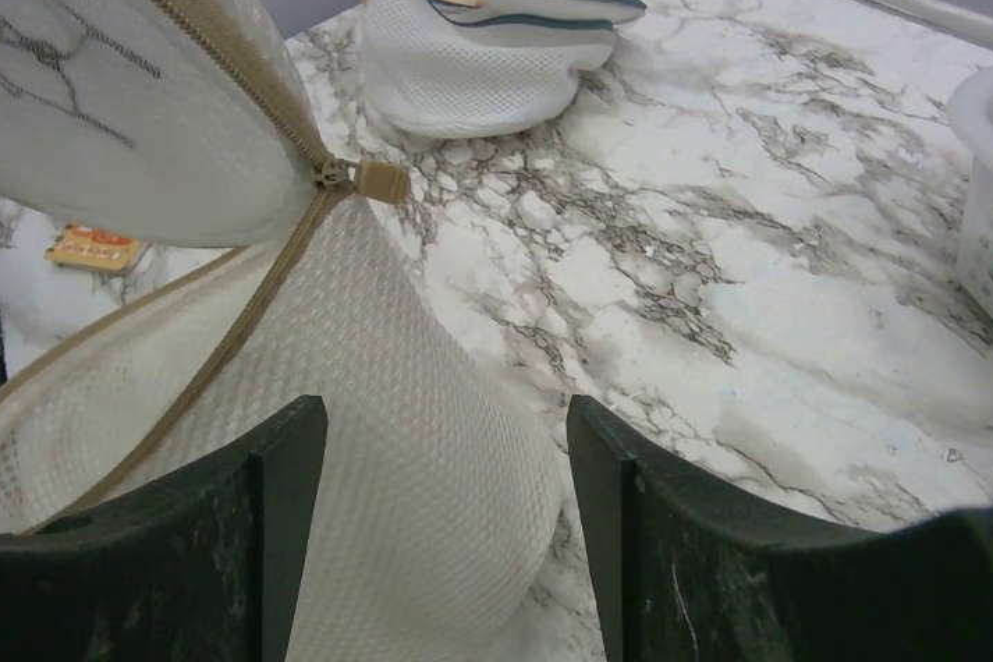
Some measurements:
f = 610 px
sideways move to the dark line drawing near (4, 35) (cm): left 8.1
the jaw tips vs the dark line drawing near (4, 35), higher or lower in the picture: lower
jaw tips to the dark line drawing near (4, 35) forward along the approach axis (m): 0.035
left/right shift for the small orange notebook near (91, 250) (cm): left 28.5
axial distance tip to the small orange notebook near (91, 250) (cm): 26.8
